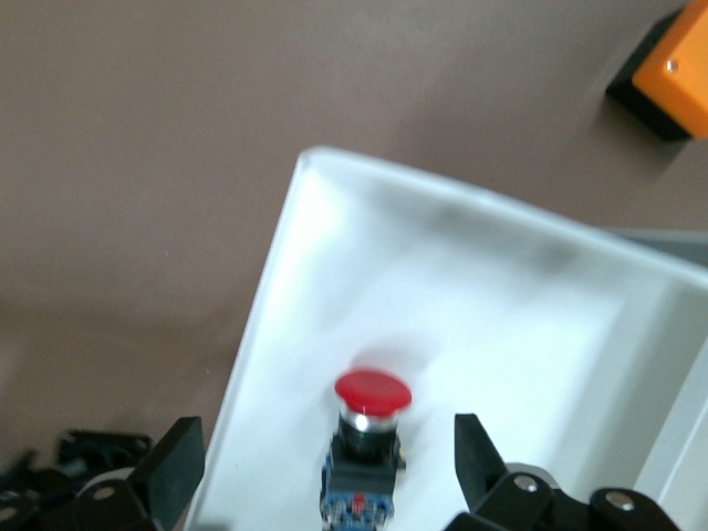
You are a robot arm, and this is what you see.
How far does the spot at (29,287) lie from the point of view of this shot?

roughly 14.0 in

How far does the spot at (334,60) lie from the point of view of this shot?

roughly 13.5 in

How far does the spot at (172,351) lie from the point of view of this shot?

roughly 14.7 in

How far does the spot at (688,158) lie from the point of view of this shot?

roughly 14.7 in

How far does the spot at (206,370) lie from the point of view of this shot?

roughly 14.9 in

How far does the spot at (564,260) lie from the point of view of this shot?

roughly 8.8 in

